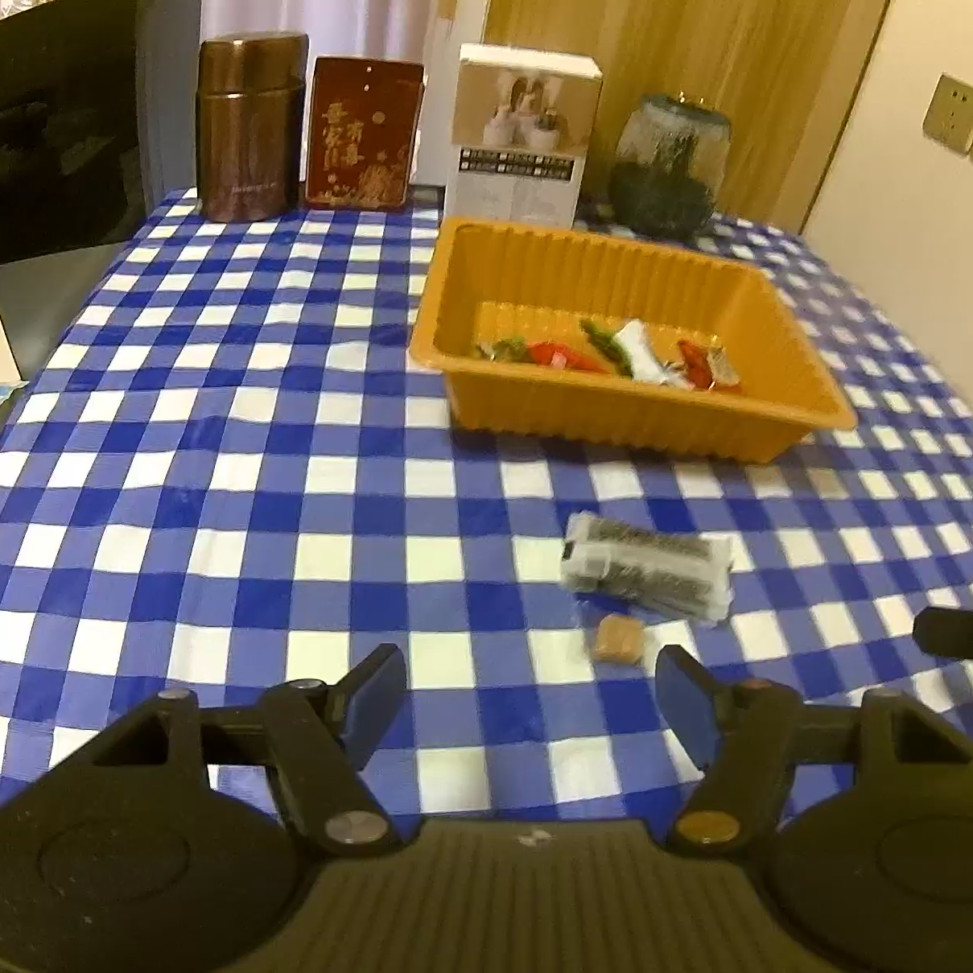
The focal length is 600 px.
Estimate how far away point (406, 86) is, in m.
0.456
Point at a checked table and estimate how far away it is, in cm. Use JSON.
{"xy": [228, 450], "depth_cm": 31.2}
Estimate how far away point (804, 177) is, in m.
0.698
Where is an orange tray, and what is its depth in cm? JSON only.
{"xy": [634, 249], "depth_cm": 44.8}
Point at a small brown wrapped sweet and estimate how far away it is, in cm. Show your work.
Location: (618, 641)
Opposite edges: (594, 635), (643, 641)
Apparent span = sqrt((643 - 594)^2 + (641 - 635)^2) = 49 px
Physical span ≈ 2.3 cm
Depth = focal length * physical span / apparent span = 600 * 2.3 / 49 = 28.2 cm
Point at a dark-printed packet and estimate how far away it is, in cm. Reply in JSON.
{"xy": [648, 562], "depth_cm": 28.6}
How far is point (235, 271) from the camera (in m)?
0.440
